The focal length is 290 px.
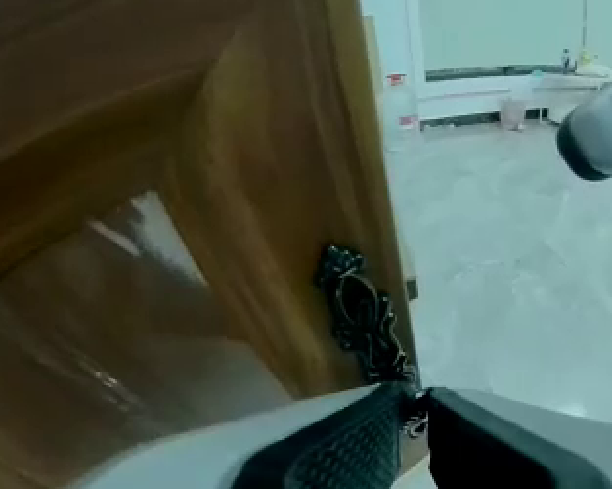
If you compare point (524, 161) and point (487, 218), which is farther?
point (524, 161)

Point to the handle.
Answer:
[362, 308]

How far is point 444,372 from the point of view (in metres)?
0.608

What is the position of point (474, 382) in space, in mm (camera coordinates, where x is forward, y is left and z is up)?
(557, -361, -325)

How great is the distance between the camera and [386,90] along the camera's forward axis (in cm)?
182.2

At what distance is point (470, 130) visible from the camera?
1.992 meters

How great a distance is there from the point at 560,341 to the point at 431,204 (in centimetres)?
83.6

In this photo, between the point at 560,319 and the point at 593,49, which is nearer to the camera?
the point at 560,319

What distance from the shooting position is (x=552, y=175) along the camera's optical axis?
1112mm

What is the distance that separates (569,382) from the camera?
1.445 feet

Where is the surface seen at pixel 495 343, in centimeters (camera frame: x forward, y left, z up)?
(60.4, -45.3, -25.6)

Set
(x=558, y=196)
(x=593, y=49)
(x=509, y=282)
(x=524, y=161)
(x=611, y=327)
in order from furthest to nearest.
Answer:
(x=593, y=49), (x=524, y=161), (x=558, y=196), (x=509, y=282), (x=611, y=327)

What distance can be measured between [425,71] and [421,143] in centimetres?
77.0

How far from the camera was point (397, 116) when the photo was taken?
184.3 centimetres

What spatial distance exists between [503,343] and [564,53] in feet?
9.711

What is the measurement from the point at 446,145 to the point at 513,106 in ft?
2.472

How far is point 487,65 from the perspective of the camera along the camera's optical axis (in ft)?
6.560

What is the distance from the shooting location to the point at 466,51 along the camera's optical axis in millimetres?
1979
